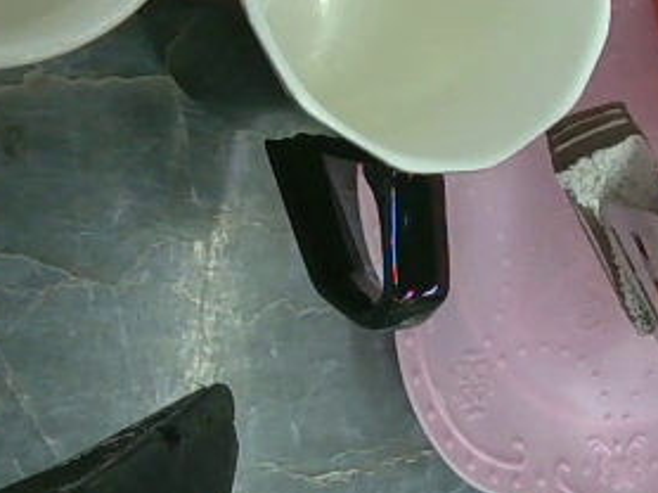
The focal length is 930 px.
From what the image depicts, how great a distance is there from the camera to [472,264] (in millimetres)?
308

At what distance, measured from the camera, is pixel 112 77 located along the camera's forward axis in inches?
10.47

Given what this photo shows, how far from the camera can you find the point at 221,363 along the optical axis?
28.9 cm

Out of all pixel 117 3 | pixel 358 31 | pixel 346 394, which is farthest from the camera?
pixel 346 394

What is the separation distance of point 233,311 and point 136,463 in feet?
0.567

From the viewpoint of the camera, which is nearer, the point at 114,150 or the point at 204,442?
the point at 204,442

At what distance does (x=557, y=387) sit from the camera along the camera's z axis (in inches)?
13.17

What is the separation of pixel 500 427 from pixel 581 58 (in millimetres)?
164

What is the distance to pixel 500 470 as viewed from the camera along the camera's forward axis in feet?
1.040

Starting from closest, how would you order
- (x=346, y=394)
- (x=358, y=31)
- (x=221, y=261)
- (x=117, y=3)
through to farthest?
1. (x=117, y=3)
2. (x=358, y=31)
3. (x=221, y=261)
4. (x=346, y=394)

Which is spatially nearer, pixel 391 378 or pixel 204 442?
pixel 204 442

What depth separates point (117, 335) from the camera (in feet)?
0.903

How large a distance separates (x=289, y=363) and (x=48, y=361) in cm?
7.0

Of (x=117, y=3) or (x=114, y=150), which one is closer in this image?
(x=117, y=3)

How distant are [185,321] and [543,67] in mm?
136

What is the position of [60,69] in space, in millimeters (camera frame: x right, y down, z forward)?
(-68, -46, 261)

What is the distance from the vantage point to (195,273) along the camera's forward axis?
28.2 centimetres

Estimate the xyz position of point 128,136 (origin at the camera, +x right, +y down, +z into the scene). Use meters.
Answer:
(-0.053, -0.030, 0.270)

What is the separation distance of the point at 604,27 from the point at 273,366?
0.153 m

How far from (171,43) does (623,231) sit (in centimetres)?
13.4

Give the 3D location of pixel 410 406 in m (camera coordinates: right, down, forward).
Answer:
(0.028, 0.055, 0.317)

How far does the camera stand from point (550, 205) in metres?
0.324

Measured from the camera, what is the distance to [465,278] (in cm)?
30.7
